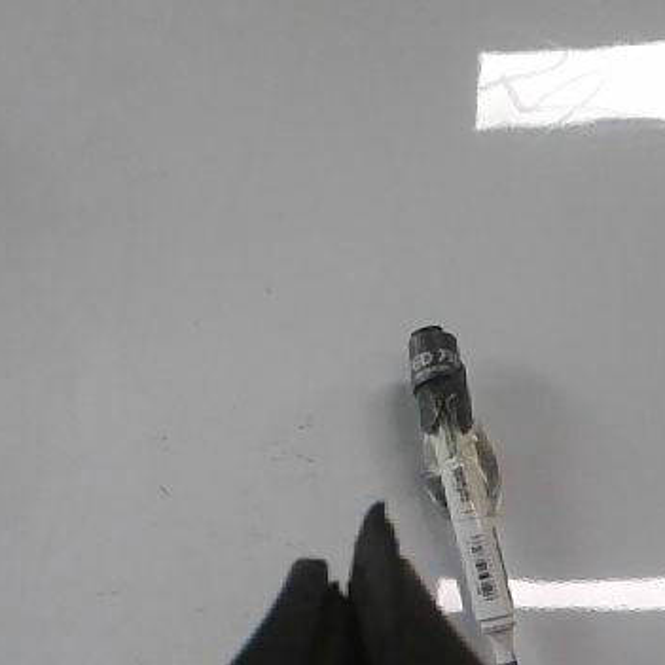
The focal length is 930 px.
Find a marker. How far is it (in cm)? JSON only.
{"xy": [457, 453], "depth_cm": 34.8}
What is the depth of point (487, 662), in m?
0.347
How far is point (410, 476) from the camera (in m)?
0.372
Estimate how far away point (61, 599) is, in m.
0.363
